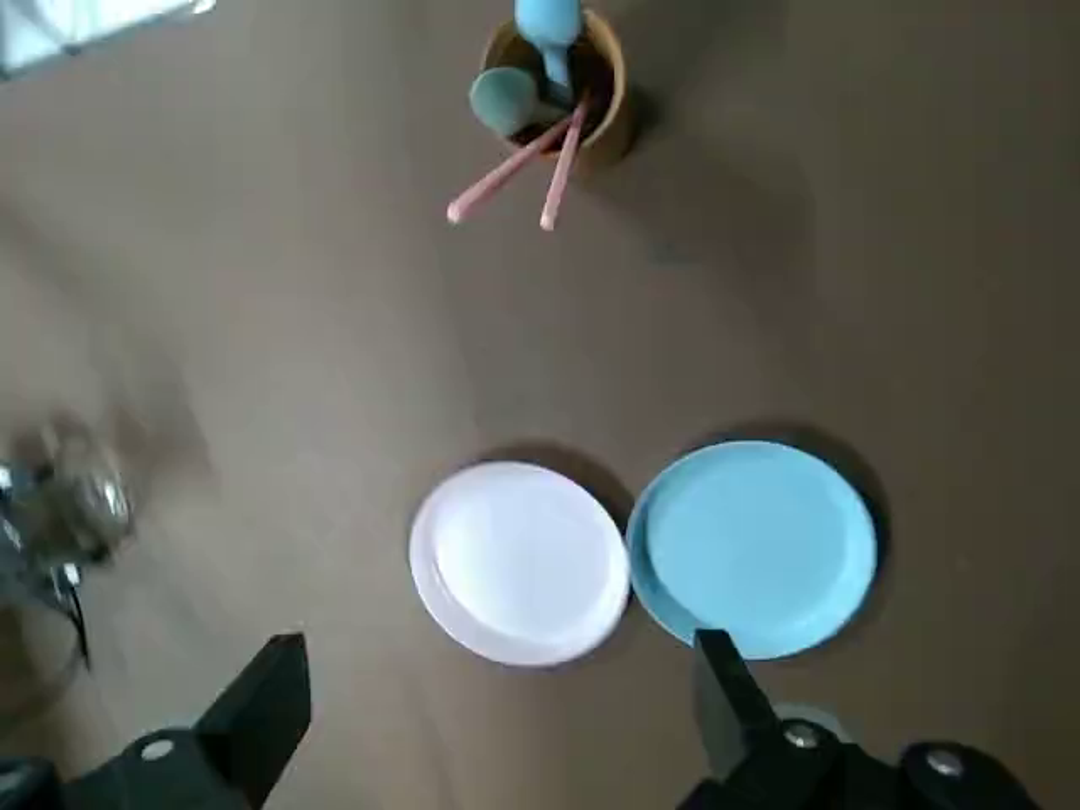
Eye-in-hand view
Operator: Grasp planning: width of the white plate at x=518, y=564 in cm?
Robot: 18.5cm.
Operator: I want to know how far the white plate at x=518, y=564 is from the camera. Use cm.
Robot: 55.5cm.
